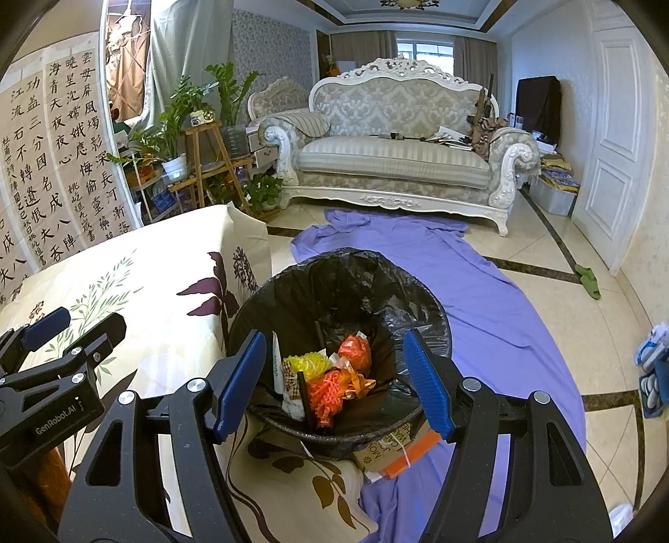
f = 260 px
dist the bin at (435, 318) to the surface at (305, 117) (centimetres): 193.3
the purple sheet at (481, 293) distance from lens (centimetres): 107.1
sensor-to-surface at (205, 79) distance (centimetres): 104.9
